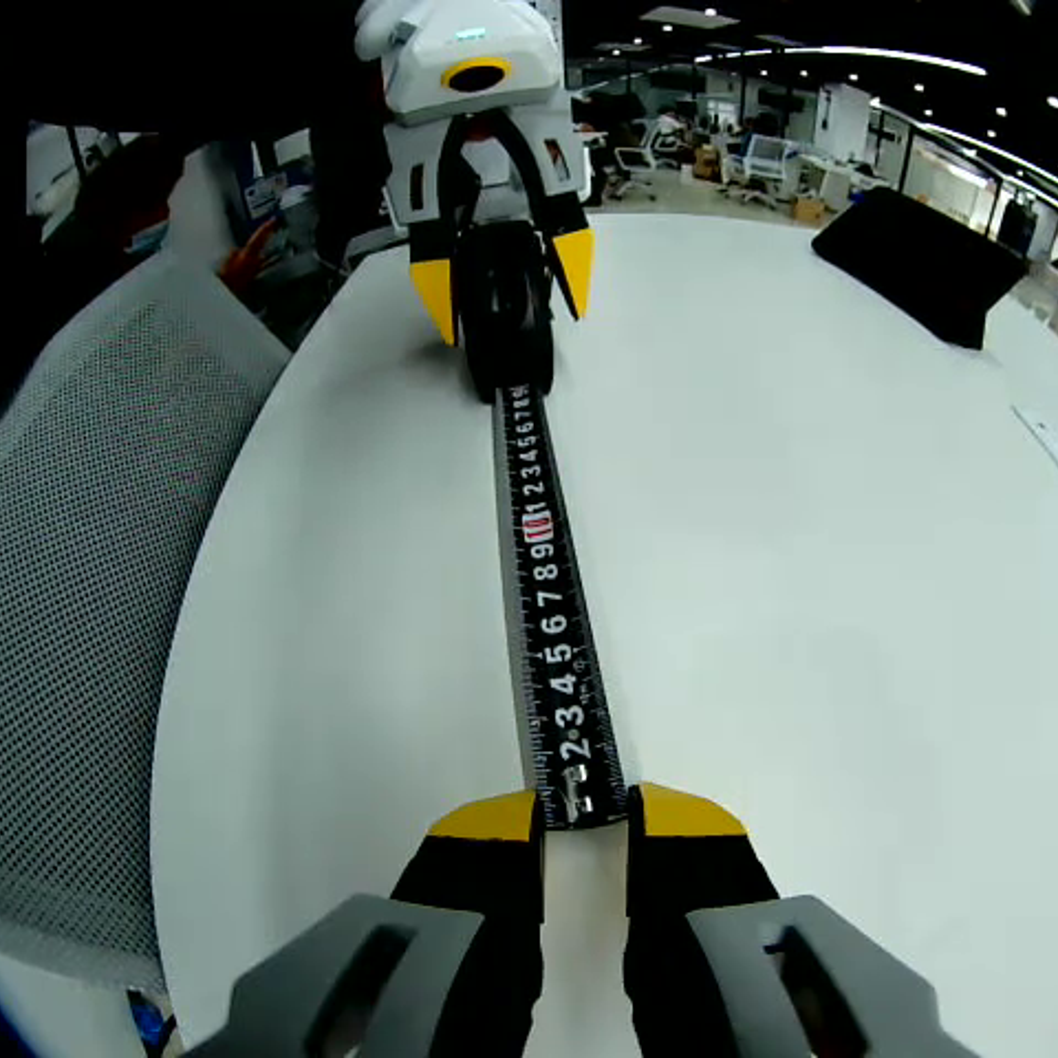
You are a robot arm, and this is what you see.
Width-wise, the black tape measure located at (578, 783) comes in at 2.6 cm.
